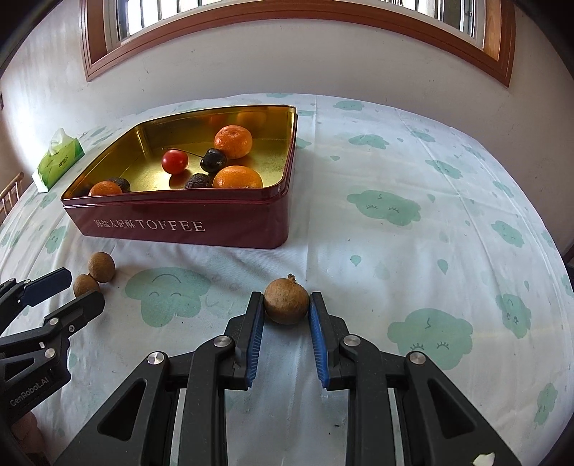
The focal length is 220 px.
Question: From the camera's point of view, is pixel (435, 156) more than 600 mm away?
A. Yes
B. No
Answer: B.

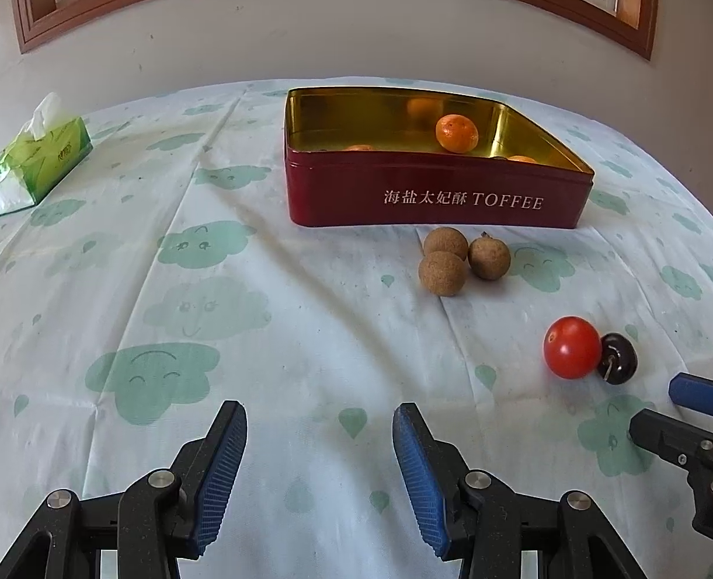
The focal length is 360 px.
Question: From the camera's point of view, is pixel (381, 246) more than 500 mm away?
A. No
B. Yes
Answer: A.

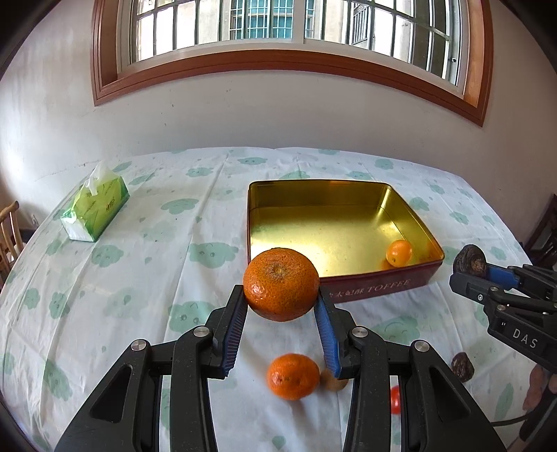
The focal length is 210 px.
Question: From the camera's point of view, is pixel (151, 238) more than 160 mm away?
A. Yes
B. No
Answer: A.

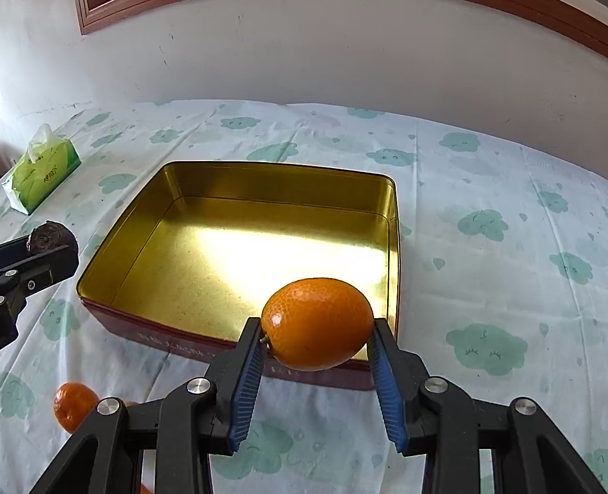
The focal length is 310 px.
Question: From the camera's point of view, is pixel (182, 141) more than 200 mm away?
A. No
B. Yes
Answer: B.

